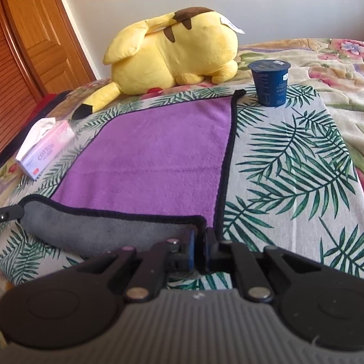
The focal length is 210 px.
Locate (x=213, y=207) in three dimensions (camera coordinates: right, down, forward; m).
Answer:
(0.030, 0.024, 0.193)

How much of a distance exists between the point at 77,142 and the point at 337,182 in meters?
0.484

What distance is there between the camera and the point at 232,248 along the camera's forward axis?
3.42 inches

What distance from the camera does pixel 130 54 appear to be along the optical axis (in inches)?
18.02

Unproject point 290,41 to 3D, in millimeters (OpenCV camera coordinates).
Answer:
(370, -499, 531)

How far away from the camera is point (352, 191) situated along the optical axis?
0.504 feet

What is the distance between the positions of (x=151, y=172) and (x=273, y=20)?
142.2cm

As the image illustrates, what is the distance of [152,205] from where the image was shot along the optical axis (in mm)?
219

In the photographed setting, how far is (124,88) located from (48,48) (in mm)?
1351

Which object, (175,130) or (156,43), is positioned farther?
(156,43)

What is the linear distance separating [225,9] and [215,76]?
105.3 cm

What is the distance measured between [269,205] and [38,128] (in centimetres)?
49.0

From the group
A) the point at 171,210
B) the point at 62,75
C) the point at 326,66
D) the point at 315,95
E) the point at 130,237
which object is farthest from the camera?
the point at 62,75

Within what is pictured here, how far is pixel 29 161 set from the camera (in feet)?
1.195

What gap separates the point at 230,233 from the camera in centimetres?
17.4

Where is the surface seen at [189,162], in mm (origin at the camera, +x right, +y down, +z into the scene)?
(9, -24, 248)

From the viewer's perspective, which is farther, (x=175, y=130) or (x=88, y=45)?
(x=88, y=45)

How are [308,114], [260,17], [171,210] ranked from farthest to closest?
[260,17]
[308,114]
[171,210]

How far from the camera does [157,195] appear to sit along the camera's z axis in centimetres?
22.8

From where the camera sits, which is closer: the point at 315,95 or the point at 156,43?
the point at 315,95

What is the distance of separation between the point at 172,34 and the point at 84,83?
150.1cm

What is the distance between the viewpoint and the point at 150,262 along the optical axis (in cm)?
7.5

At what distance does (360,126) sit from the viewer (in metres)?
0.232
